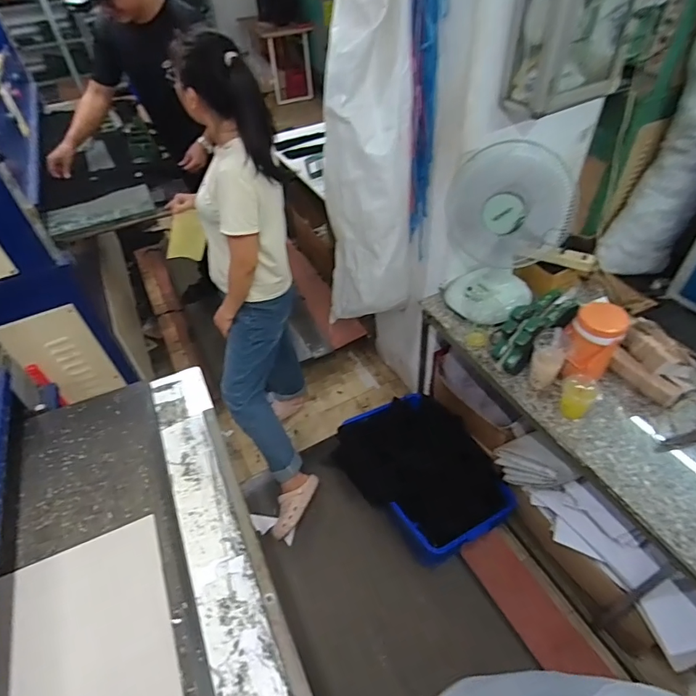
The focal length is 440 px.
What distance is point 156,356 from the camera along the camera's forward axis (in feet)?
7.941

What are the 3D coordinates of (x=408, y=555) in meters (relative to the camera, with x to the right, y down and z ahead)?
(0.203, 0.696, 1.470)

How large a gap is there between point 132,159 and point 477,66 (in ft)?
4.523

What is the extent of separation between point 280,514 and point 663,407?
125.9 centimetres

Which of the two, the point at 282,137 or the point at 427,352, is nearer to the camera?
the point at 427,352

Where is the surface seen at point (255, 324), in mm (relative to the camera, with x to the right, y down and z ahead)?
(-317, -80, 1520)

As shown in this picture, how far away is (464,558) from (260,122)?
1.506m

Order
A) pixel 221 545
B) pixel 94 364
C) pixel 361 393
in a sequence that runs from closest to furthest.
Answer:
pixel 221 545
pixel 94 364
pixel 361 393

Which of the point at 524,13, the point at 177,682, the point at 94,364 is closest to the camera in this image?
the point at 177,682

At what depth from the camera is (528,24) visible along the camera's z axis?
1025 mm

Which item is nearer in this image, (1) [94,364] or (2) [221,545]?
(2) [221,545]

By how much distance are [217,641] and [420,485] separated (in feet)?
3.089

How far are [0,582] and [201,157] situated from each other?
158.0 centimetres

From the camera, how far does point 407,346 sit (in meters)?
2.051

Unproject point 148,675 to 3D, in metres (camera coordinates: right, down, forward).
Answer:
(-0.259, 0.428, 0.573)

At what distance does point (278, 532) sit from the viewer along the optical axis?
152.5 cm

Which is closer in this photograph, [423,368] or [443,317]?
[443,317]

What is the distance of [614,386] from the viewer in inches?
50.83

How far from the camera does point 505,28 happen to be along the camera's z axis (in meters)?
1.043

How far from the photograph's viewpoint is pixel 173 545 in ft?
2.380

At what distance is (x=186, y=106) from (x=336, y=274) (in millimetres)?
765

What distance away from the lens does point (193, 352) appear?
7.796ft

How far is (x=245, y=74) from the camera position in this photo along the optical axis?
109.8 cm
